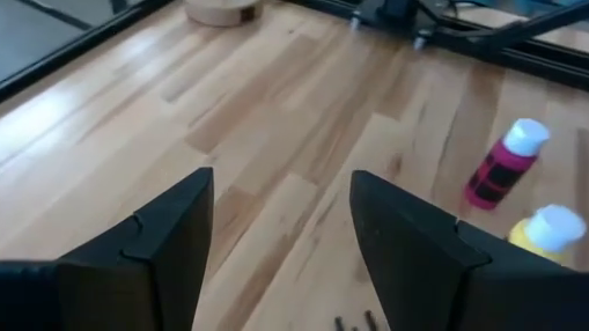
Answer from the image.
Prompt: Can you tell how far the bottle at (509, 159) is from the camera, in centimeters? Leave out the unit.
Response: 32.7

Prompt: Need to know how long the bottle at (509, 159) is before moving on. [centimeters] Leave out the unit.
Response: 10.1

